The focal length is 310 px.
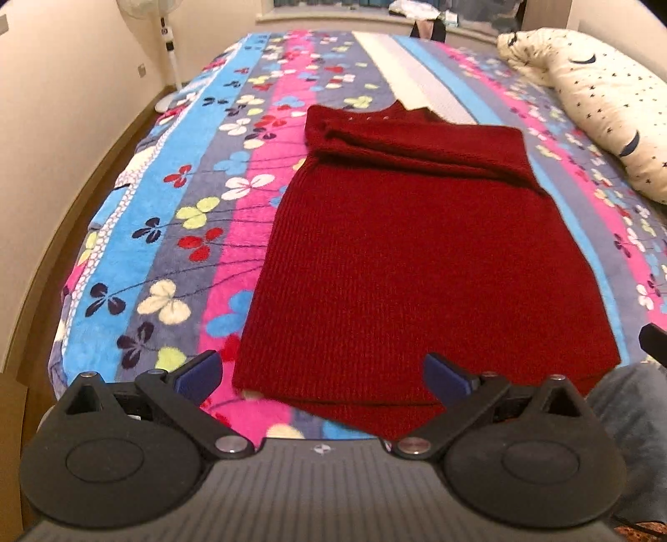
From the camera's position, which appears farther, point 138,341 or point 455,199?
point 455,199

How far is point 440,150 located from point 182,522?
53.5 centimetres

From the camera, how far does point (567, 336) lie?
30.5 cm

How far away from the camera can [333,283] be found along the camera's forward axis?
0.34 m

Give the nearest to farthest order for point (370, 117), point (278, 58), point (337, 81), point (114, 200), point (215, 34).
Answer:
1. point (114, 200)
2. point (370, 117)
3. point (337, 81)
4. point (278, 58)
5. point (215, 34)

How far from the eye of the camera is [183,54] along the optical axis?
1.50 meters

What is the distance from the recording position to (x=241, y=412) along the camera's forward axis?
27.6 cm

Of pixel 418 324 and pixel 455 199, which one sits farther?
pixel 455 199

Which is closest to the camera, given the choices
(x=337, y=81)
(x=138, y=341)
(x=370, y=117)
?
(x=138, y=341)

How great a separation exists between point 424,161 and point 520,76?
1283 mm

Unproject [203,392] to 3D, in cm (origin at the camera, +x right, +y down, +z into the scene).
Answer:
(-5.0, 4.7, 11.5)

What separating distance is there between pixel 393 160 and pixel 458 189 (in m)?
0.11

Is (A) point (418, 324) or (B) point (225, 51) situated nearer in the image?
(A) point (418, 324)

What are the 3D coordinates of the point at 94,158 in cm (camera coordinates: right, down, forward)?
(-116.7, -61.0, 116.0)

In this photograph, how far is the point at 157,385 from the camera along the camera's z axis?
3.24 inches

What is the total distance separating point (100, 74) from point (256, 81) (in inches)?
45.20

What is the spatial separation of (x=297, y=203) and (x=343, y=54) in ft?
2.88

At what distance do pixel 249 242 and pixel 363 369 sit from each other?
0.21m

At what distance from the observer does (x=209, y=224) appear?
40.5 cm

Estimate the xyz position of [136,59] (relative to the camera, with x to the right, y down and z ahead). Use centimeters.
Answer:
(-116.5, -135.8, 128.9)

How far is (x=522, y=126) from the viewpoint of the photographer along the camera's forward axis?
67.6 cm

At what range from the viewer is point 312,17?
147.7 cm

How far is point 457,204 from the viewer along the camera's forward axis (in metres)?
0.42
